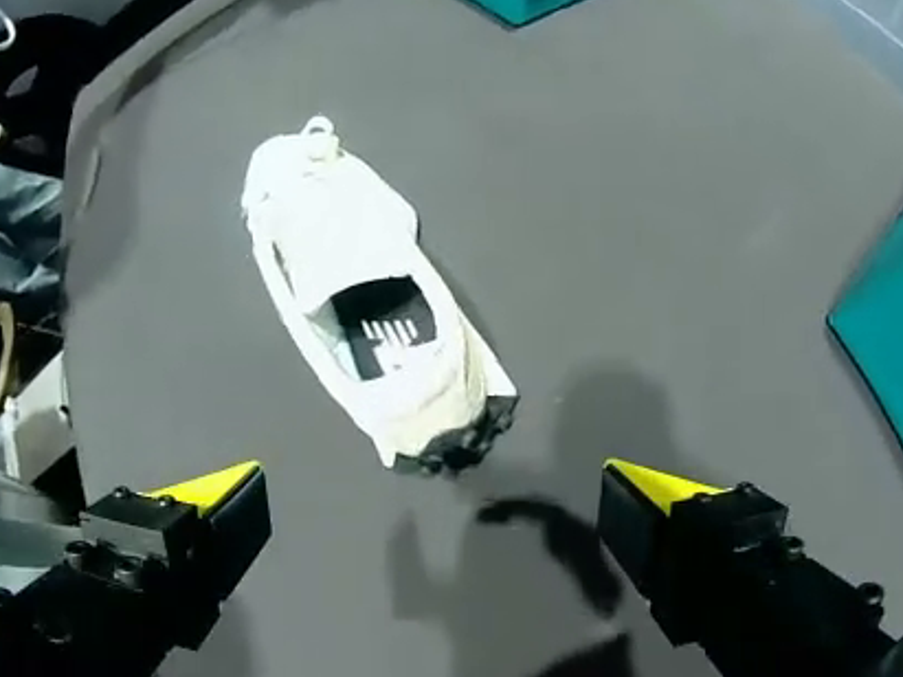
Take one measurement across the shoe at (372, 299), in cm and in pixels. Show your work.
Real span ~ 8.5 cm
Opposite edges: (295, 344), (434, 264)
Apparent span = sqrt((434 - 295)**2 + (344 - 264)**2) = 160 px
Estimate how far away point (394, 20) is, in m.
0.47
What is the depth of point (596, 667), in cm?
20.5
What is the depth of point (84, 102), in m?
0.66
